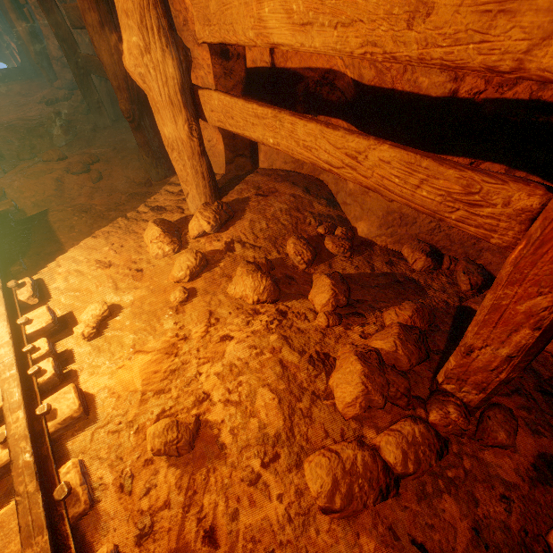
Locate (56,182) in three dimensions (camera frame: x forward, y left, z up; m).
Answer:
(3.58, 2.73, 1.17)

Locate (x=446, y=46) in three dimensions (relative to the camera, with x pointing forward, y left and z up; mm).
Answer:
(924, -552, 749)

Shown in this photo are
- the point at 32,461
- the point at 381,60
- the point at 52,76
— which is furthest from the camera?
the point at 52,76

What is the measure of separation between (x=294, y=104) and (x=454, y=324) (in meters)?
2.14

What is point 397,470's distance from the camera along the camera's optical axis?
1107mm

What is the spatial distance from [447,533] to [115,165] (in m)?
4.73

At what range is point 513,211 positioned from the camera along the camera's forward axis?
100 centimetres

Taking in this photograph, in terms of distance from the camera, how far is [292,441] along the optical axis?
1278 millimetres

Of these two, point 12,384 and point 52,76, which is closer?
point 12,384

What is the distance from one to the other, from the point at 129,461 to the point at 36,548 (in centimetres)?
38

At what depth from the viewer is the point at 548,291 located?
0.82m

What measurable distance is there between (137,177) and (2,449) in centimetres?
319

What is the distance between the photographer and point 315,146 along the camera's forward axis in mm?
1581

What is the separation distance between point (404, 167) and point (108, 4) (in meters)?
3.03

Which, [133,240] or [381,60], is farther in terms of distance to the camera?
[133,240]

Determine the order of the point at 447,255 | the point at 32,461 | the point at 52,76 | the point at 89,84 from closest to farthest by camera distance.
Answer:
1. the point at 32,461
2. the point at 447,255
3. the point at 89,84
4. the point at 52,76

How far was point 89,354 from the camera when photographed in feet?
6.30

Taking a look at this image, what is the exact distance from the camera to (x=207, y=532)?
116 centimetres

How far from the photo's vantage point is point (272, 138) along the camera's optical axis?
1843mm

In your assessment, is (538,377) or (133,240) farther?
(133,240)

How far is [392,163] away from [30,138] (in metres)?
6.17

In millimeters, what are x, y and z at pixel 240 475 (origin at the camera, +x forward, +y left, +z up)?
(1255, 156, -873)

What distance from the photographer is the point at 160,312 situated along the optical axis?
213 cm
